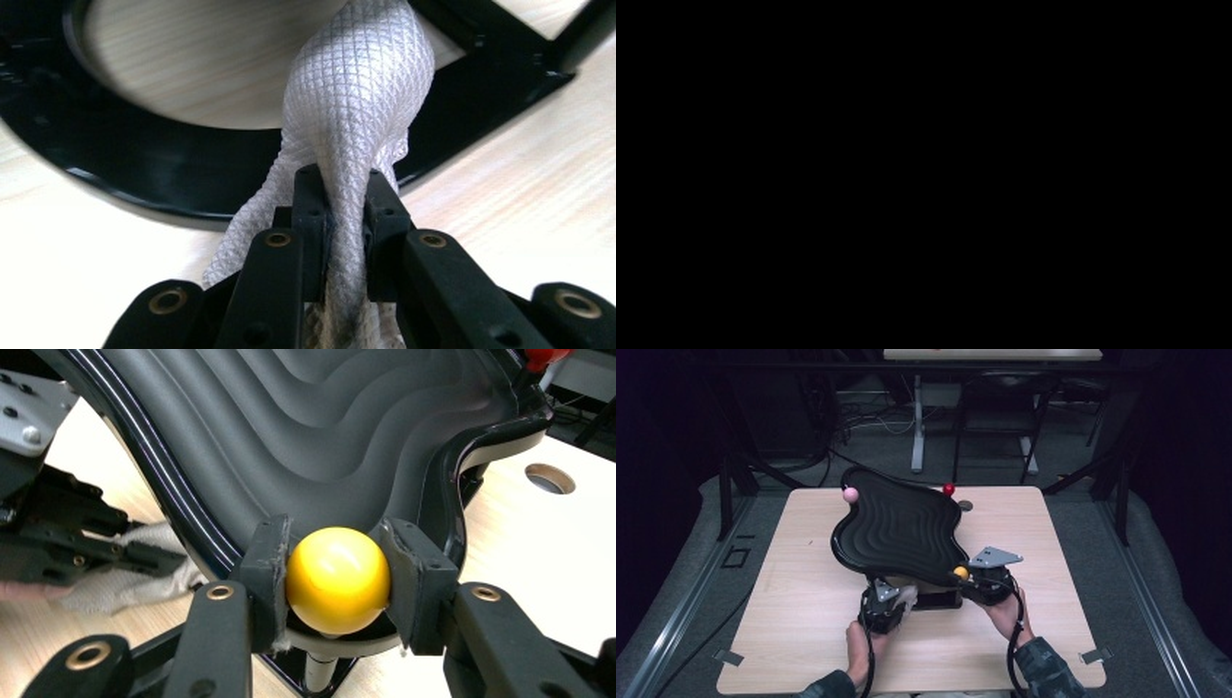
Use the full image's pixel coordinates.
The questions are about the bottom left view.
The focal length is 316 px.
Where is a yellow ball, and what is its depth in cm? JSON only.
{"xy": [337, 581], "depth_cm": 8.5}
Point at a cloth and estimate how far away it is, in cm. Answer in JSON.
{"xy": [124, 582], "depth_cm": 21.6}
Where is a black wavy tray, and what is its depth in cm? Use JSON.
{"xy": [305, 442], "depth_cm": 16.5}
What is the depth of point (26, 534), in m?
0.159
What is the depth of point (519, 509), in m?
0.307
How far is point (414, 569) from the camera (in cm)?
7.6
